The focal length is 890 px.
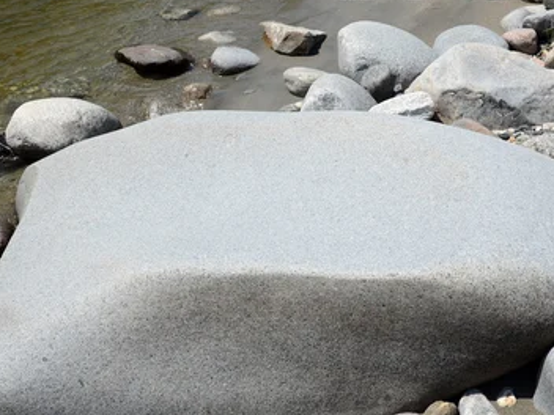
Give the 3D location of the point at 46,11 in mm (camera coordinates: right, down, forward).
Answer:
(-2115, -1798, 8079)

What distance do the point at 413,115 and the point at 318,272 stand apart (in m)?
2.23

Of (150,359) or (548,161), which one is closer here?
(150,359)

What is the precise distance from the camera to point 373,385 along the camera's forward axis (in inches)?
125

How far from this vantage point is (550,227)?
333 cm

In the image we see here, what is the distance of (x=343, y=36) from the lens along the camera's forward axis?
6.05m

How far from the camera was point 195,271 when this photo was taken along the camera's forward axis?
3145 millimetres

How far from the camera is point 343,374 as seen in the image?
316cm

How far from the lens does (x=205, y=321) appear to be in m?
3.13

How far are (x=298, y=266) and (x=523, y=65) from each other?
2.68 m

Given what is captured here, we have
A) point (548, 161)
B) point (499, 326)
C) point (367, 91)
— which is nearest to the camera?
point (499, 326)

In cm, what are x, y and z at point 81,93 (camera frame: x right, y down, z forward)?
(-144, -84, 646)

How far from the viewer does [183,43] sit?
7350 millimetres

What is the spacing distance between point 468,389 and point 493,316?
0.33 meters

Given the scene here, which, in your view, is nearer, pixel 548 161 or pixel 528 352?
pixel 528 352

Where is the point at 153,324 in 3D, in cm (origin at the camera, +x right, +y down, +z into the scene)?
(-44, 42, 313)

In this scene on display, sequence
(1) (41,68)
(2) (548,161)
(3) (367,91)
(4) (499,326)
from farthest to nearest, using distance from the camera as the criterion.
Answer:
(1) (41,68), (3) (367,91), (2) (548,161), (4) (499,326)

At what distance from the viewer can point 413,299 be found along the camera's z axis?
3064 millimetres

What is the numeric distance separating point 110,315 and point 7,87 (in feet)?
12.9

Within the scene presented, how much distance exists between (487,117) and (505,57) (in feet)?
1.52

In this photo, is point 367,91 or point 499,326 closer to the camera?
point 499,326

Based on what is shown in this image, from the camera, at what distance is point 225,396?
3.15 meters

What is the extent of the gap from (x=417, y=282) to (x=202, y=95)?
3642mm
